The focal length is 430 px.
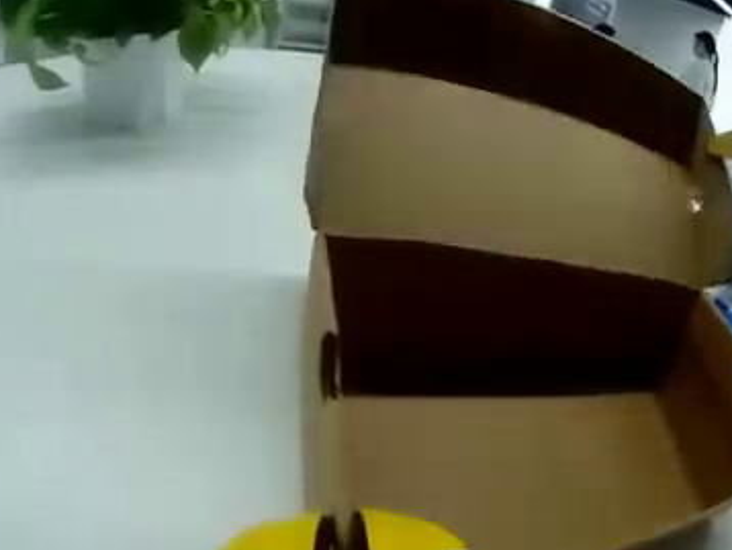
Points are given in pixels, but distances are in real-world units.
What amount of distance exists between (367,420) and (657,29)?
244.49 inches

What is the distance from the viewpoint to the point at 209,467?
0.187 metres

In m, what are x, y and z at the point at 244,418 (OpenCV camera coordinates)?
(-0.064, 0.075, 0.213)

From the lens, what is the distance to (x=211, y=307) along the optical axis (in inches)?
10.61

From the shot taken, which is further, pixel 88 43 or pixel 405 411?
pixel 88 43

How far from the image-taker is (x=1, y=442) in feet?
0.520

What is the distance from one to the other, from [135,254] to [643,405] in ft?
1.305

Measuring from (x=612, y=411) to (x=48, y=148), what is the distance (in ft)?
2.085

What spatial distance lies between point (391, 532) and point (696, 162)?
1.198 feet

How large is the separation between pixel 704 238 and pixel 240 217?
38.9cm

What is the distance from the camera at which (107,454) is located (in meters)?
0.176

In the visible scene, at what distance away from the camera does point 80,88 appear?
59.2cm

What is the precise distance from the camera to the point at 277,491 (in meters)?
0.186

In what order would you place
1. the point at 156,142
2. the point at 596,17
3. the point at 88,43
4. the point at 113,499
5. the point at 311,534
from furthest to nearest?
the point at 596,17 > the point at 156,142 > the point at 88,43 > the point at 113,499 > the point at 311,534

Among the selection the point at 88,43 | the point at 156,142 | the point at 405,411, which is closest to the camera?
the point at 405,411

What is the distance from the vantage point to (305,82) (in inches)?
28.50

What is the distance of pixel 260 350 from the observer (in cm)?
25.1

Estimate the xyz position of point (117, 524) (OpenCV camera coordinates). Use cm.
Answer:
(-11.5, 11.3, 15.1)

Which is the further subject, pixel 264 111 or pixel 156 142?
pixel 264 111

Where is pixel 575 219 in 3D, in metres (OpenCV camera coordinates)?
(0.132, -0.037, 0.249)

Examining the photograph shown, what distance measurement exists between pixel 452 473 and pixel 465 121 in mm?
197

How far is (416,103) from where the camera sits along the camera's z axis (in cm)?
24.0

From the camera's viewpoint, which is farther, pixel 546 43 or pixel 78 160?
pixel 78 160
